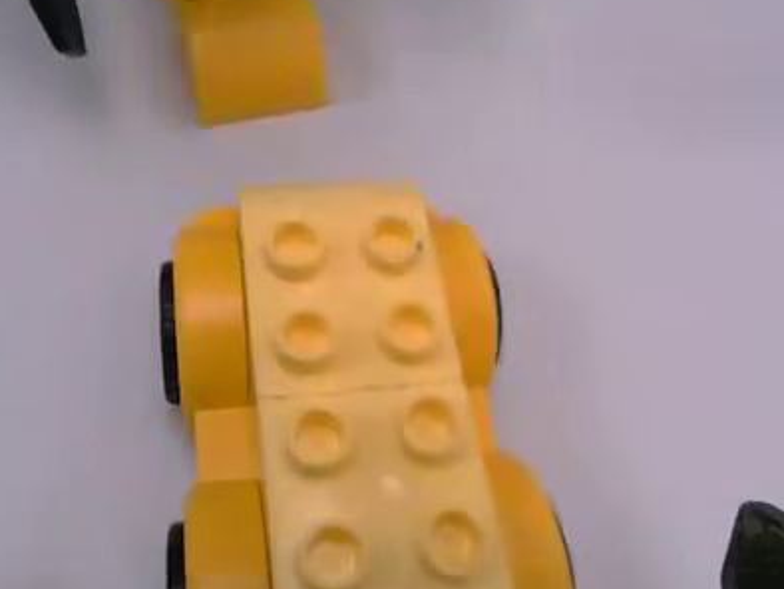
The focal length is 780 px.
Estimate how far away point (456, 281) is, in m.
0.134
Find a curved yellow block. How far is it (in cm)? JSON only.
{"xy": [227, 554], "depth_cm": 10.8}
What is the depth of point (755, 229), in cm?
19.3
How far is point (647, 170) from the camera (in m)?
0.199
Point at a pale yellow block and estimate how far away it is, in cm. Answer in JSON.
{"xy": [343, 277], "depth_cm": 12.6}
